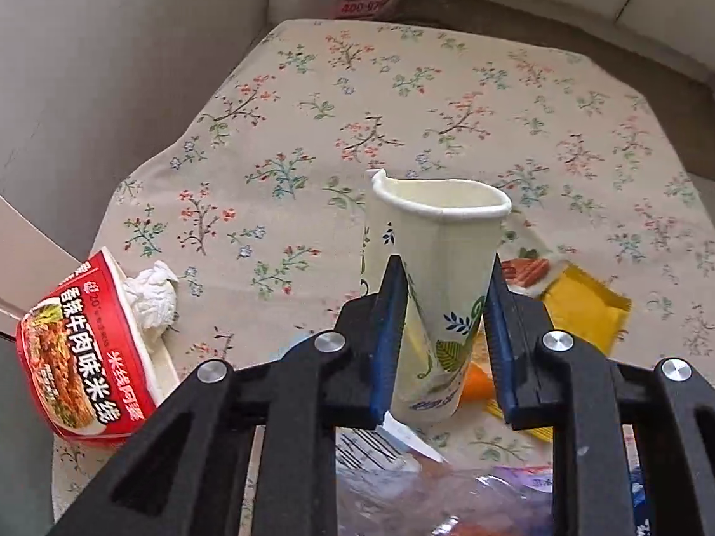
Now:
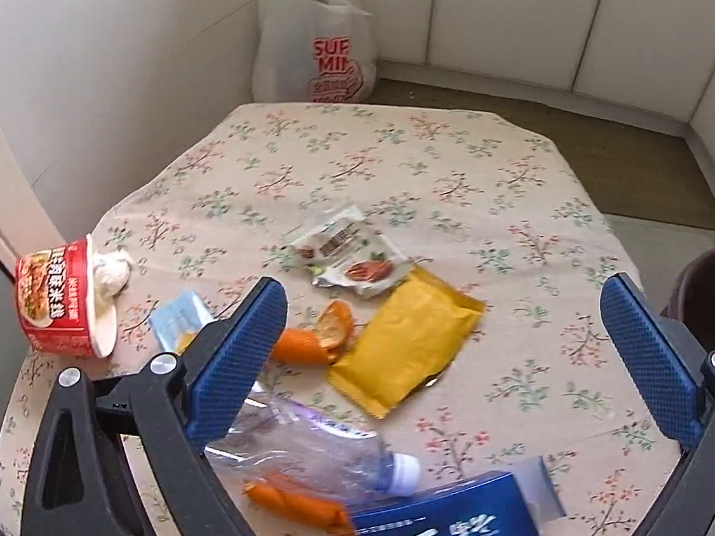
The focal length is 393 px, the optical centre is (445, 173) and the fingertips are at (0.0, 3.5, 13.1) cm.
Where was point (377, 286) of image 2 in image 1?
[533, 291]
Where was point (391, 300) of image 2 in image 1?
[549, 306]
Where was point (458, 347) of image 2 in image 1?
[608, 350]
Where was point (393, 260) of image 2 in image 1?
[548, 259]
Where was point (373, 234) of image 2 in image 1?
[521, 225]
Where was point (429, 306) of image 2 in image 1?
[585, 309]
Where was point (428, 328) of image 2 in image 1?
[588, 335]
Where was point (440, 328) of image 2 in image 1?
[597, 333]
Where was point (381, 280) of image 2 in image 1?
[537, 283]
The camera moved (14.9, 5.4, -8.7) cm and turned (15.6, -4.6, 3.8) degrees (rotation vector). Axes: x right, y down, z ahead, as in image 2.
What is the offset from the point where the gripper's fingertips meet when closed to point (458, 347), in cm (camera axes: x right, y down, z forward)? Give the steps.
In image 1: (608, 350)
Lens distortion: too large to triangulate
Depth ≈ 29.4 cm
Right of the camera ≈ 1.0 cm
Down from the camera ≈ 14.0 cm
Offset = (right, down, depth) - fingertips = (1.0, 14.0, 29.4) - (0.0, 3.5, 13.1) = (1.0, 10.5, 16.3) cm
Is that point where the fingertips would close? no
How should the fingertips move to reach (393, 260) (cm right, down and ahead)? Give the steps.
In image 1: (548, 259)
Lens distortion: small
With the camera's turn undone = (548, 259) rotated by (-15.6, 4.6, -3.8) degrees = (606, 376)
Disparity in x = 606 - 393 = 213 px
Pixels from centre = 606 - 445 = 161 px
Depth = (focal length · move right - pixels from centre · move ahead) / disparity = (393 · 14.9 - 161 · (-8.7)) / 213 = (5855.7 - (-1400.7)) / 213 = 7256.4 / 213 = 34.1 cm
Right of the camera ≈ -4.6 cm
Down from the camera ≈ 7.7 cm
Offset = (right, down, depth) - fingertips = (-4.6, 7.7, 34.1) - (0.0, 3.5, 13.1) = (-4.6, 4.2, 21.0) cm
Is that point where the fingertips would close? no
